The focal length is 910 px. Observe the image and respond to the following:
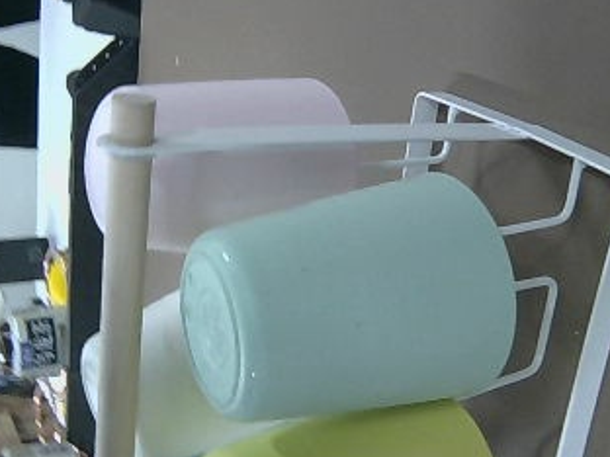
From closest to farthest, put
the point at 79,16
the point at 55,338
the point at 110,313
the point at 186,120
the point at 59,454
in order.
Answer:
the point at 110,313 → the point at 186,120 → the point at 79,16 → the point at 55,338 → the point at 59,454

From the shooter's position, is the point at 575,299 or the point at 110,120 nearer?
the point at 110,120

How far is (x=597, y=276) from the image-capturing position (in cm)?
34.4

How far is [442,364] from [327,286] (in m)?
0.046

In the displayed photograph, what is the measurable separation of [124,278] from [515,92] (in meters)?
0.182

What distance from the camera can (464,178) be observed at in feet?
1.344

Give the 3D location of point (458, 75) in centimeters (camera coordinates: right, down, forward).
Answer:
(7.0, -7.0, 40.9)

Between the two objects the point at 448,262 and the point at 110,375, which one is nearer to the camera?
the point at 448,262

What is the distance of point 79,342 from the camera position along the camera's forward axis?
81.8 cm

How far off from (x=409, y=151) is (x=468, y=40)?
0.202ft

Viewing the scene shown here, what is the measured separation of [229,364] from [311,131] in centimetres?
9.7

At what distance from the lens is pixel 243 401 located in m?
0.254

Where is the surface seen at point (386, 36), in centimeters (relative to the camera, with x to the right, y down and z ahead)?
(4.1, -9.7, 45.5)

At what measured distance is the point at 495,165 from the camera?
391 millimetres

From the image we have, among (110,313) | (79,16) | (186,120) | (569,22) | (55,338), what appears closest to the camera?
(110,313)

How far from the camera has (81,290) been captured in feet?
2.631

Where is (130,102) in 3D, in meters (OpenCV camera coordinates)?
(-0.052, -0.038, 0.279)

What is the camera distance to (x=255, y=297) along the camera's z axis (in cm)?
24.7

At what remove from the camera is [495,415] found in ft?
1.313

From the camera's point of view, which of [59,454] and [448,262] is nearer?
[448,262]

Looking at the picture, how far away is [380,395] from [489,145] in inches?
6.31

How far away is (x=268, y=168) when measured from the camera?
33.0 cm

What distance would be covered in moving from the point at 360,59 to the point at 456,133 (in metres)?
0.140
